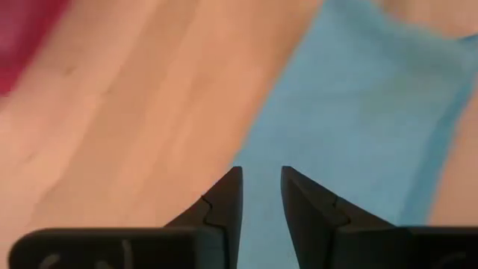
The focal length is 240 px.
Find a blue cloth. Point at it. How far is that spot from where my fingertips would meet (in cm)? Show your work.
Where the fingertips would meet: at (263, 178), depth: about 11.0 cm
Blue cloth: at (366, 101), depth: about 21.0 cm
Forward = object depth - fingertip depth = 21.0 - 11.0 = 10.0 cm
Right of the fingertips: about 10.0 cm
Down from the fingertips: about -4.9 cm
Total distance = sqrt(forward^2 + right^2 + down^2) = sqrt(10.0^2 + 10.0^2 + (-4.9)^2) = 15.0 cm
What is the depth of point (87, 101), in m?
0.226
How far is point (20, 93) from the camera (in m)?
0.233
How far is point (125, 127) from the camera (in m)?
0.215
